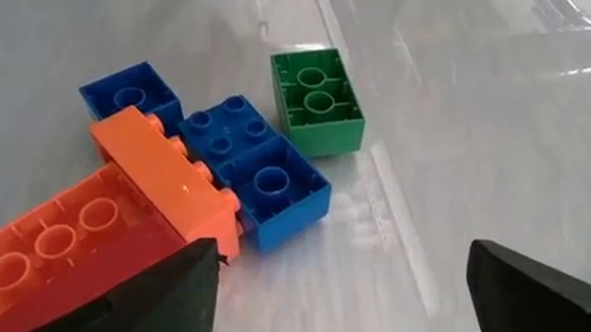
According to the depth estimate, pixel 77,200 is 16.3 cm from the camera.
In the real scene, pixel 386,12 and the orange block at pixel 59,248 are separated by 21.9 cm, point to point.
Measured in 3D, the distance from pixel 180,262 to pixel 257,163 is 9.3 cm.
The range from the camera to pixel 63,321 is 6.4 cm.
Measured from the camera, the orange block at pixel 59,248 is 15.2 cm away.
